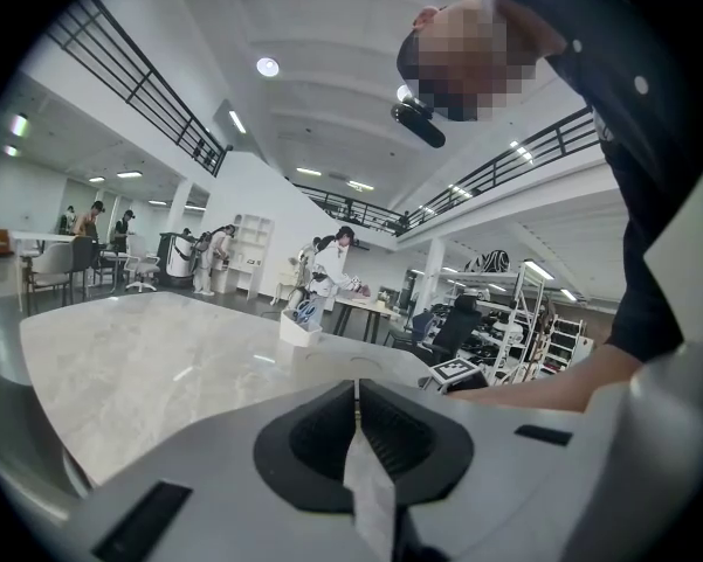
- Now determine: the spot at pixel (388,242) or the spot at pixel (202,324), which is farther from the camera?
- The spot at pixel (388,242).
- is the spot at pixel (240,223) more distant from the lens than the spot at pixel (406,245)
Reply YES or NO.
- NO.
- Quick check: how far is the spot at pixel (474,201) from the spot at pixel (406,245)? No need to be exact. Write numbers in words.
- Eight feet.
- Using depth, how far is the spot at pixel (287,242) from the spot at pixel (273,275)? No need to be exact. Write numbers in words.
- Three feet.
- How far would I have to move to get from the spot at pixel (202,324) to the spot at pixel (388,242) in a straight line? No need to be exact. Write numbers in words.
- Seventeen feet.
